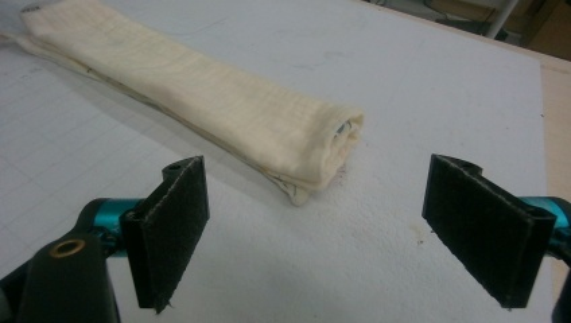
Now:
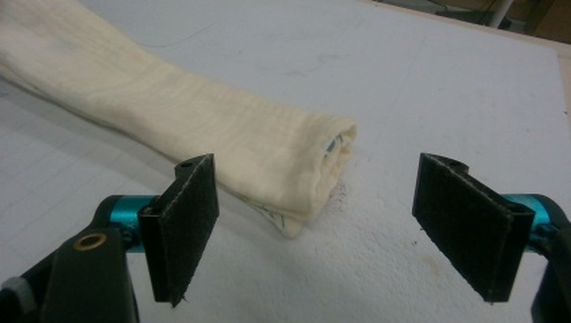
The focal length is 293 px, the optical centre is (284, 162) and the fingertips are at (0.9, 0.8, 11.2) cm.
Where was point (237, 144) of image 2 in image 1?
[259, 123]
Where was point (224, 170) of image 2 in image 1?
[247, 142]
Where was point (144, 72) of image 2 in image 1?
[179, 57]
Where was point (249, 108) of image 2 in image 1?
[270, 94]
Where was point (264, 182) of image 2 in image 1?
[281, 155]
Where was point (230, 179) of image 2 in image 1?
[253, 150]
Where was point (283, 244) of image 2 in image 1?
[291, 211]
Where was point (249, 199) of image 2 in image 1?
[267, 170]
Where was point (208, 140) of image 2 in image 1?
[233, 117]
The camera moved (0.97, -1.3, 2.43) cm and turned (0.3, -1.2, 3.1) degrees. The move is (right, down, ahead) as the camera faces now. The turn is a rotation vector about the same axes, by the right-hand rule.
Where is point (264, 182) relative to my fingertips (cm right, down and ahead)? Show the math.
In image 1: (281, 155)
Lens distortion: small
Without the rotation = (281, 155) rotated by (-0.3, 1.2, -3.1) degrees = (287, 157)
Disparity in y = 157 - 182 = -25 px
Pixels from centre = 157 - 162 = -5 px
Depth = (focal length * move down - pixels from centre * move ahead) / disparity = (293 * (-1.3) - (-5) * 2.43) / (-25) = (-380.9 - (-12.15)) / (-25) = -368.75 / (-25) = 14.8 cm
Right of the camera = (x - centre x) * depth / focal length = (264 - 284) * 14.8 / 293 = -1.0 cm
Down from the camera = (y - centre y) * depth / focal length = (182 - 162) * 14.8 / 293 = 1.0 cm
From the fingertips = (right, down, depth) - fingertips = (-1.0, 1.0, 14.8) - (0.9, 0.8, 11.2) = (-1.9, 0.2, 3.6) cm
Between the fingers? no
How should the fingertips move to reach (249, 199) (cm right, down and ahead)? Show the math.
In image 1: (267, 170)
Lens distortion: small
Without the rotation = (267, 170) rotated by (-0.3, 1.2, -3.1) degrees = (274, 172)
Disparity in y = 172 - 199 = -27 px
Pixels from centre = 172 - 162 = 10 px
Depth = (focal length * move down - pixels from centre * move ahead) / disparity = (293 * (-1.3) - 10 * 2.43) / (-27) = (-380.9 - 24.3) / (-27) = -405.2 / (-27) = 15.0 cm
Right of the camera = (x - centre x) * depth / focal length = (249 - 284) * 15.0 / 293 = -1.8 cm
Down from the camera = (y - centre y) * depth / focal length = (199 - 162) * 15.0 / 293 = 1.9 cm
From the fingertips = (right, down, depth) - fingertips = (-1.8, 1.9, 15.0) - (0.9, 0.8, 11.2) = (-2.7, 1.1, 3.8) cm
Between the fingers? no
